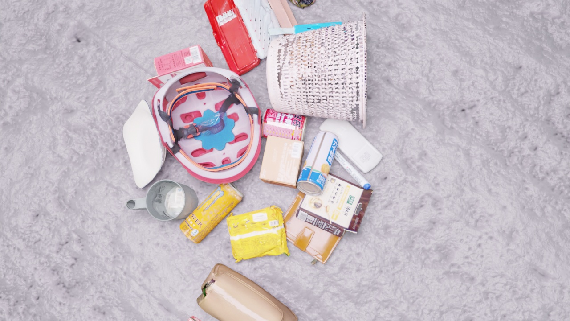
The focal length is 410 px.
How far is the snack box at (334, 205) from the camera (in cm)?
85.1
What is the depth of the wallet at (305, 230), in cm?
88.1
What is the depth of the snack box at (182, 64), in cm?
90.6
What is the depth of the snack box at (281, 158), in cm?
87.1
